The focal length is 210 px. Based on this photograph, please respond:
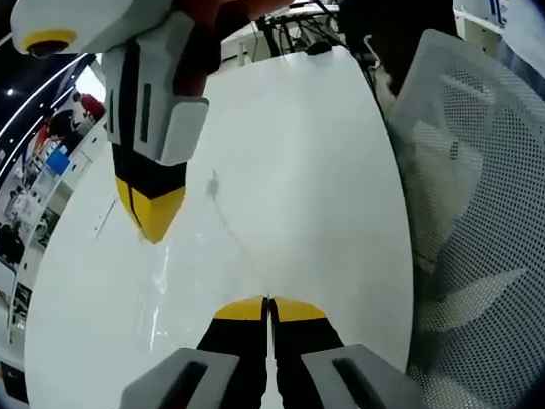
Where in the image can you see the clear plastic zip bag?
(212, 187)

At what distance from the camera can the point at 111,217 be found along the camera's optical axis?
392mm

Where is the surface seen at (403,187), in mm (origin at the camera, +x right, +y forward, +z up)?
(162, 226, 19)

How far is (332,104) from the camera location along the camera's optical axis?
13.83 inches

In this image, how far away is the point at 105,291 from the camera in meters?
0.267

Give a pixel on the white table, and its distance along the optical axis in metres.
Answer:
(310,137), 0.314 metres

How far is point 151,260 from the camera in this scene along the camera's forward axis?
27.4cm

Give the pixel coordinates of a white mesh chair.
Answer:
(485,218)

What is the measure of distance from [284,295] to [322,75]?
0.486 meters

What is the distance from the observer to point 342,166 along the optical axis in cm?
26.1

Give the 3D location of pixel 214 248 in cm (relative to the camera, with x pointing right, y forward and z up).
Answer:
(-7.1, 25.2, -5.4)

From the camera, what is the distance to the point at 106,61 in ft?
0.242

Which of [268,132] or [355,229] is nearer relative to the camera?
[355,229]

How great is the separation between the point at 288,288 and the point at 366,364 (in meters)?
0.154

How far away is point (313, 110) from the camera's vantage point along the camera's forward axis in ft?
1.168

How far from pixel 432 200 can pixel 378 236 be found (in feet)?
0.257

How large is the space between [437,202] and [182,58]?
0.248 metres

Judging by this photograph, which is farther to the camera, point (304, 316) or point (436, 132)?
point (436, 132)

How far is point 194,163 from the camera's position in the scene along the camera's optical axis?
1.240 feet
